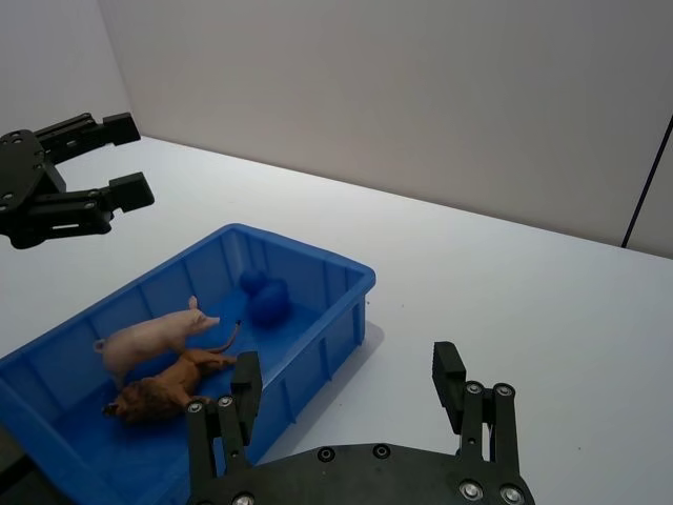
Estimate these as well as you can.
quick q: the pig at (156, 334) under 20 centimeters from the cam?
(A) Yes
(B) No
(B) No
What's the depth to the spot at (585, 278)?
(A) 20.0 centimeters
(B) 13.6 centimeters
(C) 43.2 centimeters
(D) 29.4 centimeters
(C) 43.2 centimeters
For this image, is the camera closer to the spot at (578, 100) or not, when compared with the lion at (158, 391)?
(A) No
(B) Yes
(A) No
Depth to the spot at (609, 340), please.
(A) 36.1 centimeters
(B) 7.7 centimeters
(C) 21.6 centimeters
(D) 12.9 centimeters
(A) 36.1 centimeters
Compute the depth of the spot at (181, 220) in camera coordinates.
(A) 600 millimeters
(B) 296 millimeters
(A) 600 millimeters
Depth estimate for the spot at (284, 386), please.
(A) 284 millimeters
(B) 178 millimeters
(A) 284 millimeters
